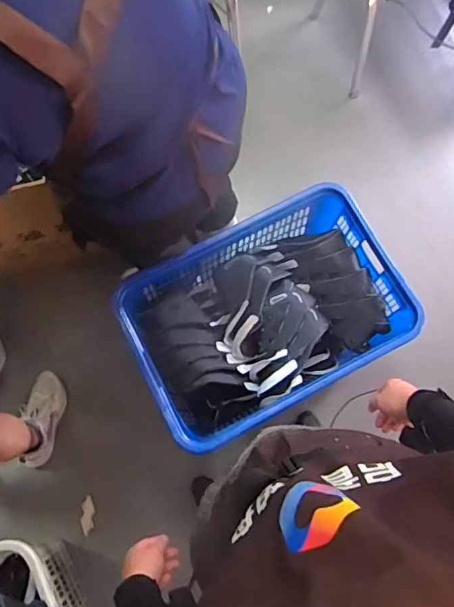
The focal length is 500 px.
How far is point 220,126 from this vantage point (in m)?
0.863

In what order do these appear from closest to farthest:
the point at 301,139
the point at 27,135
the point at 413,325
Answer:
the point at 27,135 < the point at 413,325 < the point at 301,139

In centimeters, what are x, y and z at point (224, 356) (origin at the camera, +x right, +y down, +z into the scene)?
(-0.5, 15.1, 142.7)

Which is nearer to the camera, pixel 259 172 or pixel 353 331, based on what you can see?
pixel 353 331

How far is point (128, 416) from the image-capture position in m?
1.642

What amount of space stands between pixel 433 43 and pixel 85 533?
6.917 ft

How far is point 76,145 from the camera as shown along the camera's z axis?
66.8 cm

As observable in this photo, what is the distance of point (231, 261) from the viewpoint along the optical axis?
4.885 ft

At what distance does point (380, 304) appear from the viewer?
4.868 ft

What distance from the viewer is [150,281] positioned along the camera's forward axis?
1.443m

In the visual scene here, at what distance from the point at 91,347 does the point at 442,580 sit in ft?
4.867

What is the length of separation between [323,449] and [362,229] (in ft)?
3.224

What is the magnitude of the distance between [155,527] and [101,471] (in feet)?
0.804

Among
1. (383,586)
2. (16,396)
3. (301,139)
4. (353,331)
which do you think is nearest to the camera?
(383,586)

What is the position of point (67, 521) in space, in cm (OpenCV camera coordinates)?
(-50.0, 68.4, 157.0)

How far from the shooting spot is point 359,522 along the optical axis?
14.31 inches

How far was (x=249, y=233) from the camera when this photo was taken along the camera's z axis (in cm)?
153.4

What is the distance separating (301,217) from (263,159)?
43.7 centimetres

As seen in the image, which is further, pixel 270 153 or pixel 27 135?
pixel 270 153

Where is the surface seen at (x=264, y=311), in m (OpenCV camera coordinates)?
(0.108, 0.023, 1.427)

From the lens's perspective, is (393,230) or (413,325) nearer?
(413,325)

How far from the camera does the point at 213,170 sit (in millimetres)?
892

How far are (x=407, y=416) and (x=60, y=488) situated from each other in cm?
123.6
